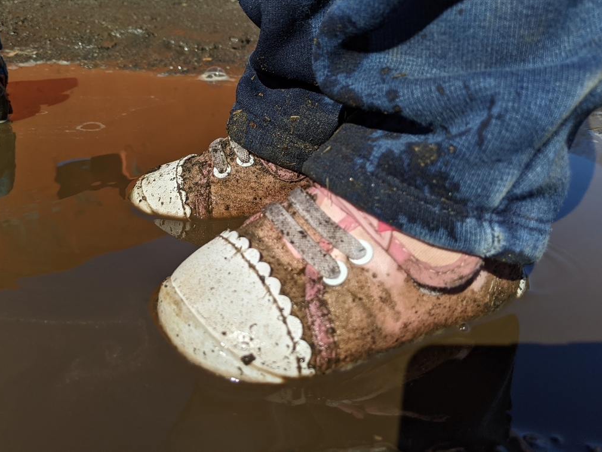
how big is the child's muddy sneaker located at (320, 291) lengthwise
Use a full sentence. Taking its longest dimension, the child's muddy sneaker located at (320, 291) measures about 12.5cm.
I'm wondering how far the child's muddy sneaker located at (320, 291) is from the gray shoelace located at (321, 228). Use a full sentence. The distance separating the gray shoelace located at (321, 228) and the child's muddy sneaker located at (320, 291) is roughly 2.2cm.
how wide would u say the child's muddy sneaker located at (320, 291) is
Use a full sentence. Width-wise, the child's muddy sneaker located at (320, 291) comes in at 6.3cm.
